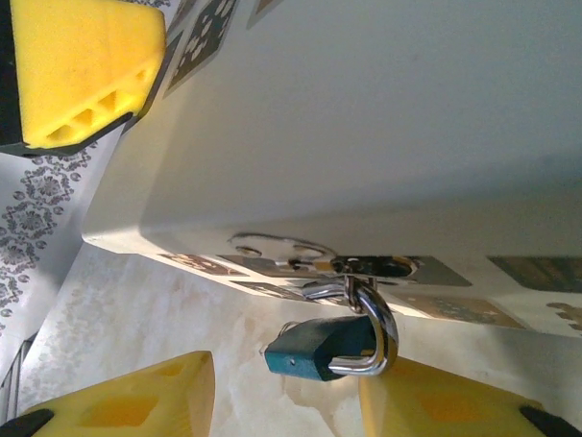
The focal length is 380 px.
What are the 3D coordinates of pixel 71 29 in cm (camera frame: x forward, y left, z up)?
(12.7, 7.5, 6.4)

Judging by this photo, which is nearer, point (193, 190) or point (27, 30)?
point (193, 190)

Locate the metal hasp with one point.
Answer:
(284, 253)

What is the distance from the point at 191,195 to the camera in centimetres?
7.5

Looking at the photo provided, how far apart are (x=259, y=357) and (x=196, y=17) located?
138 mm

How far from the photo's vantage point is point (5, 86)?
13.1 centimetres

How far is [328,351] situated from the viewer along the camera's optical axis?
8.0 centimetres

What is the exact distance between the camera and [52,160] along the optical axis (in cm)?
57.6

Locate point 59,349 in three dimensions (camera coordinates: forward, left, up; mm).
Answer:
(422, 266, -150)

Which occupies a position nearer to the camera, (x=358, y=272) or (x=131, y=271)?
(x=358, y=272)

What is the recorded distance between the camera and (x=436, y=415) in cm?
6.7

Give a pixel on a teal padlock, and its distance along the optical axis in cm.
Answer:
[318,351], 7.8 cm

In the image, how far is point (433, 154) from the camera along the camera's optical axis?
3.4cm

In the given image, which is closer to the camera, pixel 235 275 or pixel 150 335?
pixel 235 275

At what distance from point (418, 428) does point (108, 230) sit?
0.099 meters

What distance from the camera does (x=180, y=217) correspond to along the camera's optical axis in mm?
76

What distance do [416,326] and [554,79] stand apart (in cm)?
10.2

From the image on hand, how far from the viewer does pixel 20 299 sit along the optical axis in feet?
1.913

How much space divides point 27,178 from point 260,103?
2.081ft
